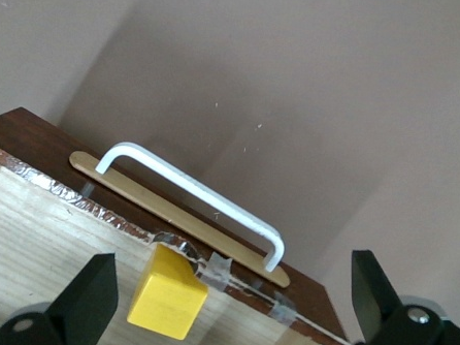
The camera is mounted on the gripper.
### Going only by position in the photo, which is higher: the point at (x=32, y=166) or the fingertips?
the point at (x=32, y=166)

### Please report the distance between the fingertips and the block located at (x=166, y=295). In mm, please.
around 175mm

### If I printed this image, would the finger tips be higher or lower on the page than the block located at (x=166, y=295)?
higher

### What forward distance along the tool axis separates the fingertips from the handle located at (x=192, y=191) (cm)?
around 14.7cm

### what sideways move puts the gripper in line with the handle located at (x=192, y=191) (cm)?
4.2cm left

